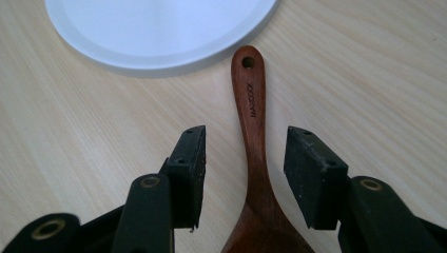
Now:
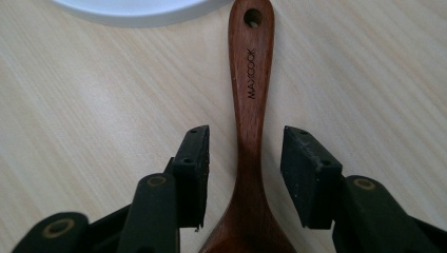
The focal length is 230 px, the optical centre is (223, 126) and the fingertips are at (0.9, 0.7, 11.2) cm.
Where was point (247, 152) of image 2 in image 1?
[254, 158]
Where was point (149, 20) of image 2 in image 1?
[171, 71]
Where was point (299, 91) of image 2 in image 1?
[290, 112]
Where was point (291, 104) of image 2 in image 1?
[285, 123]
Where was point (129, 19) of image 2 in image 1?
[157, 71]
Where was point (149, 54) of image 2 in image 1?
[171, 95]
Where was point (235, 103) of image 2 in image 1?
[241, 122]
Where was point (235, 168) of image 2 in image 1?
[246, 177]
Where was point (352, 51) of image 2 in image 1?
[325, 80]
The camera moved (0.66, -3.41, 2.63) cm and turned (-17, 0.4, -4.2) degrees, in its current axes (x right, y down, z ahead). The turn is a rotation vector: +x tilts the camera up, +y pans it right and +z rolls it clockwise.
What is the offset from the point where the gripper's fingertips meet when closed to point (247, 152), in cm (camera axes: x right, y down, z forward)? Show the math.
Same point in image 1: (254, 158)
Lens distortion: small
Corrected for the turn = (254, 158) rotated by (17, -0.4, 4.2) degrees = (252, 91)
Shift in y = 91 - 152 = -61 px
Pixels from centre = 91 - 126 = -35 px
Depth = (focal length × move down - pixels from centre × move ahead) / shift = (230 × (-3.41) - (-35) × 2.63) / (-61) = (-784.3 - (-92.05)) / (-61) = -692.25 / (-61) = 11.3 cm
Right of the camera = (x - centre x) × depth / focal length = (247 - 223) × 11.3 / 230 = 1.2 cm
Down from the camera = (y - centre y) × depth / focal length = (152 - 126) × 11.3 / 230 = 1.3 cm
Offset = (right, down, depth) - fingertips = (1.2, 1.3, 11.3) - (0.9, 0.7, 11.2) = (0.3, 0.6, 0.1) cm
Is that point where the fingertips would close? yes
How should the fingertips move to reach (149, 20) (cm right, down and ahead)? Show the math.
Same point in image 1: (171, 71)
Lens distortion: small
Corrected for the turn = (171, 71) rotated by (17, -0.4, 4.2) degrees = (170, -14)
Shift in y = -14 - 20 = -34 px
Pixels from centre = -14 - 126 = -140 px
Depth = (focal length × move down - pixels from centre × move ahead) / shift = (230 × (-3.41) - (-140) × 2.63) / (-34) = (-784.3 - (-368.2)) / (-34) = -416.1 / (-34) = 12.2 cm
Right of the camera = (x - centre x) × depth / focal length = (149 - 223) × 12.2 / 230 = -3.9 cm
Down from the camera = (y - centre y) × depth / focal length = (20 - 126) × 12.2 / 230 = -5.6 cm
Offset = (right, down, depth) - fingertips = (-3.9, -5.6, 12.2) - (0.9, 0.7, 11.2) = (-4.8, -6.3, 1.0) cm
Is that point where the fingertips would close? no
